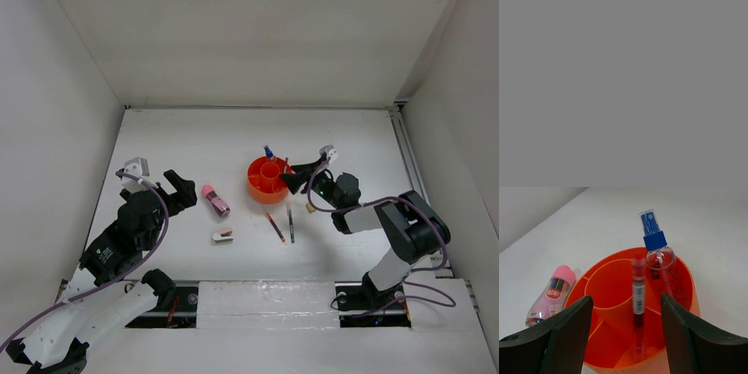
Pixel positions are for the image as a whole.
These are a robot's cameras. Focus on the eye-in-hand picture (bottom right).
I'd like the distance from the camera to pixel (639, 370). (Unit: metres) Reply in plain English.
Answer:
In this image, the depth of pixel (639, 370) is roughly 0.169 metres.
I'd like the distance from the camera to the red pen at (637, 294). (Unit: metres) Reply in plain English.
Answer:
In this image, the depth of the red pen at (637, 294) is roughly 0.168 metres.
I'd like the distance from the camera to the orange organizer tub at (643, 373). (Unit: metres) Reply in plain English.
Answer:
In this image, the depth of the orange organizer tub at (643, 373) is roughly 0.176 metres.
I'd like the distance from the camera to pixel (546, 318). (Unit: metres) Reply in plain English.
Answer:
In this image, the depth of pixel (546, 318) is roughly 0.320 metres.
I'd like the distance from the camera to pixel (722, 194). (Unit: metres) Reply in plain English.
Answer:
In this image, the depth of pixel (722, 194) is roughly 0.404 metres.
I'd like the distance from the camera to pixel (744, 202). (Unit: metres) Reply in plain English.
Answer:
In this image, the depth of pixel (744, 202) is roughly 0.361 metres.
